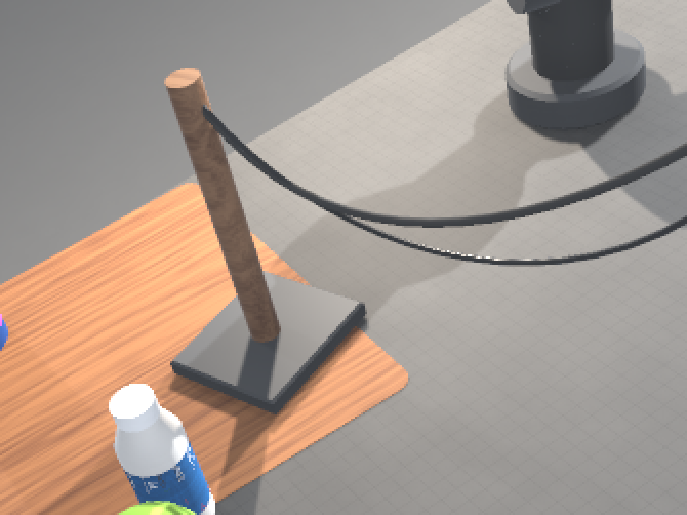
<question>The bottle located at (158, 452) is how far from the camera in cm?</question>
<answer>approx. 74.9 cm</answer>
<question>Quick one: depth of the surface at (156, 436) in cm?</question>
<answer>approx. 74.7 cm</answer>
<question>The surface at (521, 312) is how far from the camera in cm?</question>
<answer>approx. 90.7 cm</answer>
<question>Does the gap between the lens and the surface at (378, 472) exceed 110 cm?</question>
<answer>nope</answer>
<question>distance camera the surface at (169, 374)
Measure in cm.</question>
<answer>approx. 93.0 cm</answer>
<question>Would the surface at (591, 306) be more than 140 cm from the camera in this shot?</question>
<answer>nope</answer>
